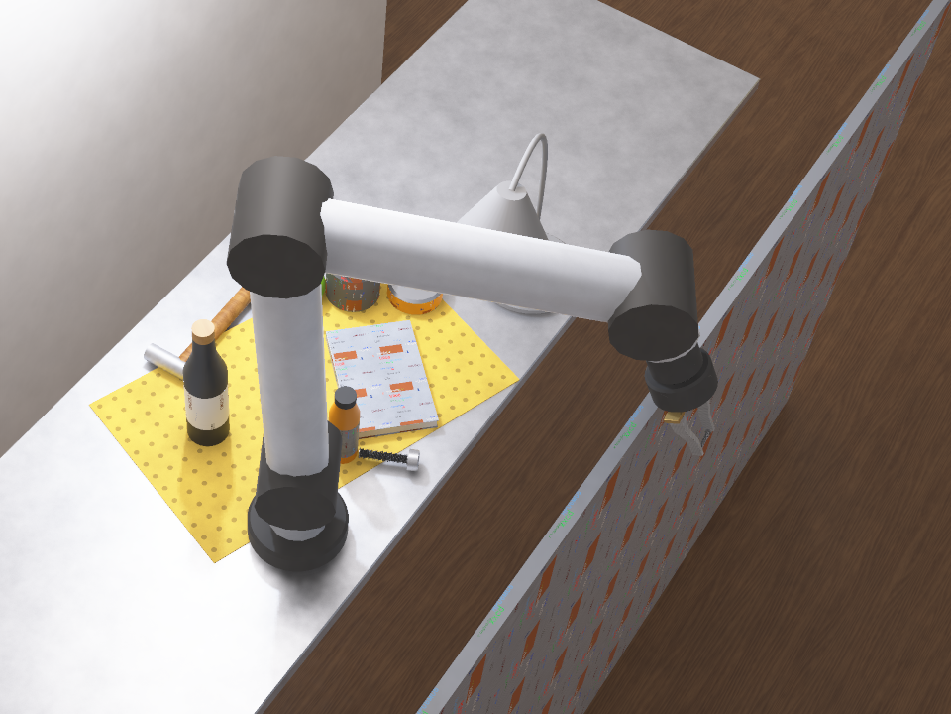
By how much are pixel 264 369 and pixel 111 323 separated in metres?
1.12

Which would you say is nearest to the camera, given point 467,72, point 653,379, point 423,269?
point 423,269

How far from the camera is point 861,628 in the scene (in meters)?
3.17

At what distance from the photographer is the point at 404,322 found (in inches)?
98.39

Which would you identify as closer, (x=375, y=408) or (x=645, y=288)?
(x=645, y=288)

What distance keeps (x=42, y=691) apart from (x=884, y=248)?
7.615 ft

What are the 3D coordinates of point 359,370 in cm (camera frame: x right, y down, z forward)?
(-17.0, 2.0, 243.7)

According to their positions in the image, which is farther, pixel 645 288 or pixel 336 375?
pixel 336 375

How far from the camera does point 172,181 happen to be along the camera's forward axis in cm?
293.3

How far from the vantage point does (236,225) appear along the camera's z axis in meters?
1.76

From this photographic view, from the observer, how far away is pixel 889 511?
3.34 meters

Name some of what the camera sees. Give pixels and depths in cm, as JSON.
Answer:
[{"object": "bolt", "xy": [393, 457], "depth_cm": 234.8}]

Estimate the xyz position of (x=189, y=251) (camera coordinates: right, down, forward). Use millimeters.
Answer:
(-534, -197, 3122)

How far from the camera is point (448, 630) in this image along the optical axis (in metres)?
3.08

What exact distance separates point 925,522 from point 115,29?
184.3 cm

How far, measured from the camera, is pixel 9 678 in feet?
6.93

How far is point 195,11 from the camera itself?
107.00 inches

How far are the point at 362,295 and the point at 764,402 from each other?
0.95m
